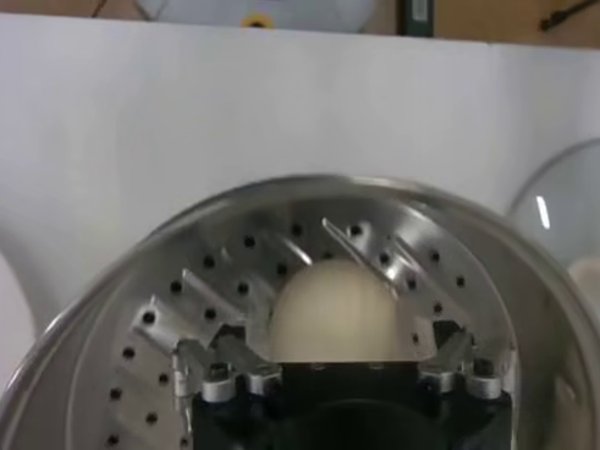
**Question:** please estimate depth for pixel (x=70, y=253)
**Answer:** The camera is 0.345 m from pixel (x=70, y=253).

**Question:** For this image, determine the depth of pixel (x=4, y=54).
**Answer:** About 0.326 m from the camera.

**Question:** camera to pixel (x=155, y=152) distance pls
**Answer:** Maybe 0.347 m.

